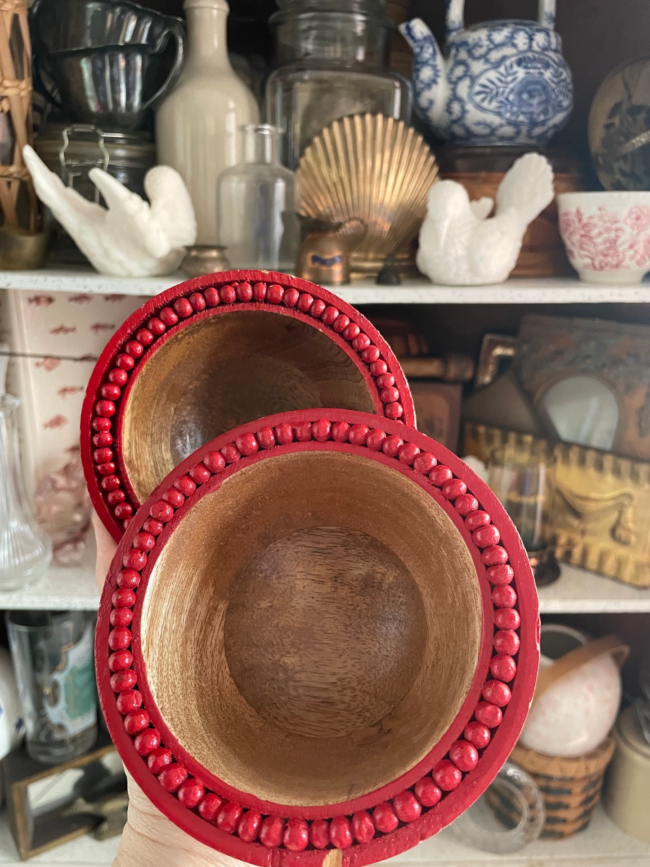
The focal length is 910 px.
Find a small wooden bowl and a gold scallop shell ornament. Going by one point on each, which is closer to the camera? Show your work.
Small wooden bowl: pixel (222, 377), depth ≈ 46.1 cm
Gold scallop shell ornament: pixel (369, 184), depth ≈ 70.1 cm
Compare the depths: 46.1 < 70.1
Closer to the camera: small wooden bowl
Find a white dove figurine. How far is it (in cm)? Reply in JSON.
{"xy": [123, 219], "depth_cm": 63.1}
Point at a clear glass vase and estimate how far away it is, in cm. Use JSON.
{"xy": [56, 680], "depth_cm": 75.3}
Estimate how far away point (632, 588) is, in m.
0.74
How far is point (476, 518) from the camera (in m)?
0.37
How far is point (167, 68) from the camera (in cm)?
68.8
